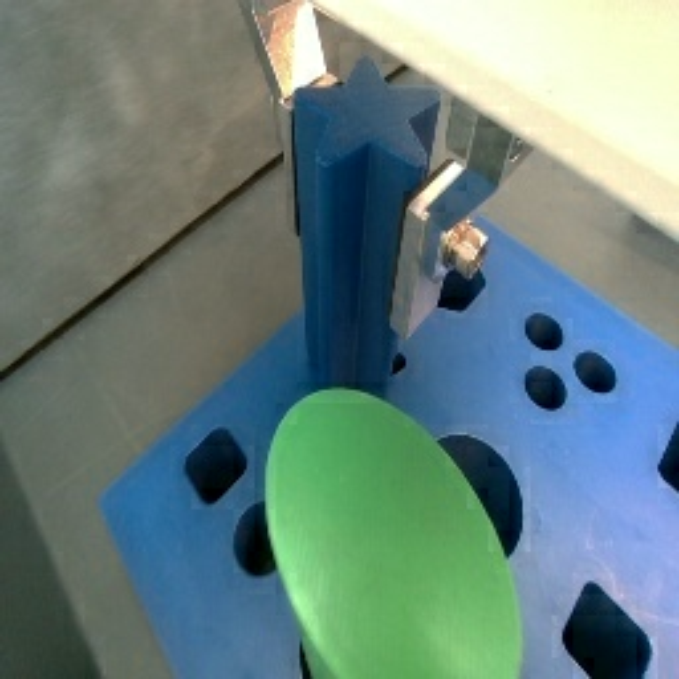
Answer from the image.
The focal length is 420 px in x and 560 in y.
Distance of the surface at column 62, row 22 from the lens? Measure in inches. approx. 11 in
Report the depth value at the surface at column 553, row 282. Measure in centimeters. approx. 22 cm
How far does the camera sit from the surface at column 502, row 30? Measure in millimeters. approx. 71 mm
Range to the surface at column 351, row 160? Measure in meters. approx. 0.11 m
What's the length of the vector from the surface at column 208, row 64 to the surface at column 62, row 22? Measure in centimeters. approx. 10 cm
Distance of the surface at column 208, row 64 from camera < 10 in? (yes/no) no
